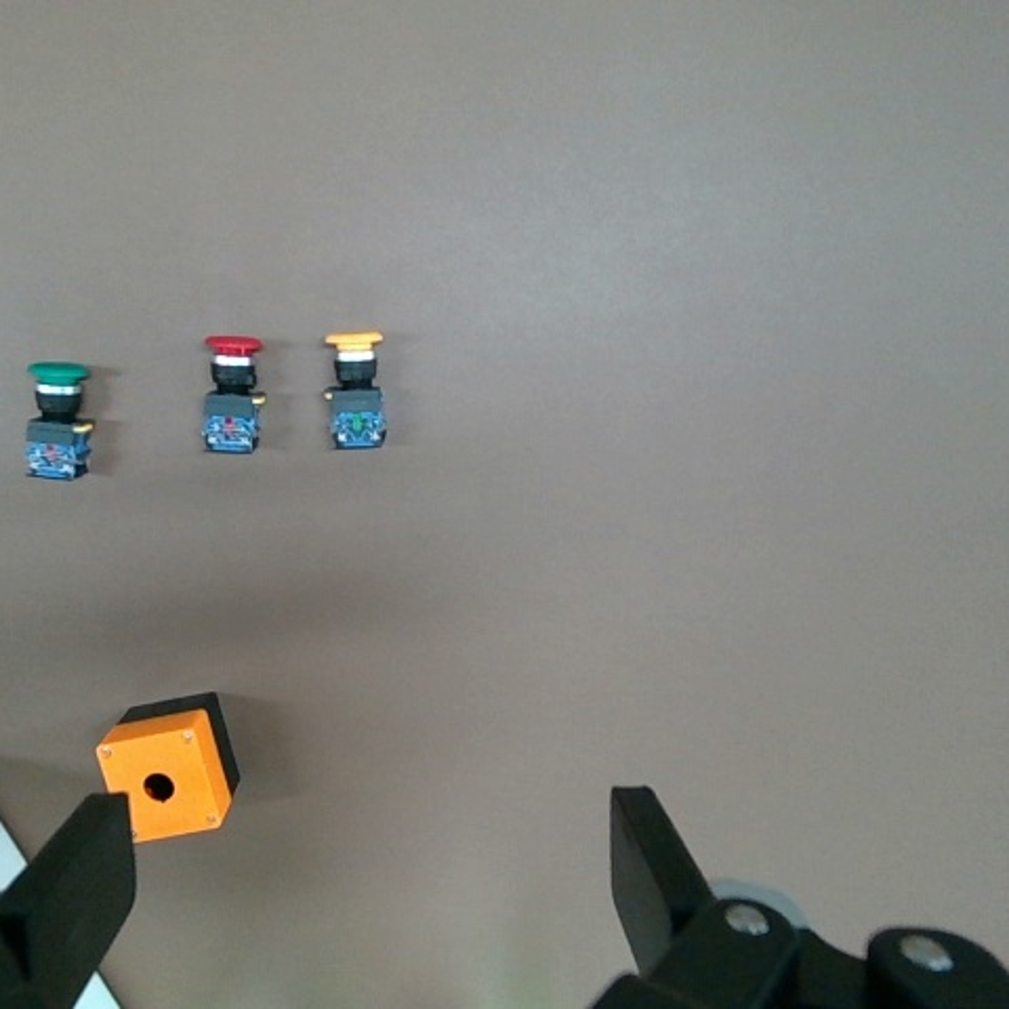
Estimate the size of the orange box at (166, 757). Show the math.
Real size ≈ 9.6 cm
Edge pixels: (153, 705), (185, 833)
Size in the image = sqrt((185 - 153)^2 + (833 - 705)^2) = 132 px
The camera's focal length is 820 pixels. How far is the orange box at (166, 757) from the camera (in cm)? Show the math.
Distance from the camera = focal length * real size / size in the image = 820 * 9.6 / 132 = 59.6 cm
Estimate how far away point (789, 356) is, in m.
0.57
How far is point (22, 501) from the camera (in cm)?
59.1
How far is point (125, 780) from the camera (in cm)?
56.3
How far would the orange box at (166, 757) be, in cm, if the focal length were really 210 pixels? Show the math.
Distance from the camera = focal length * real size / size in the image = 210 * 9.6 / 132 = 15.3 cm
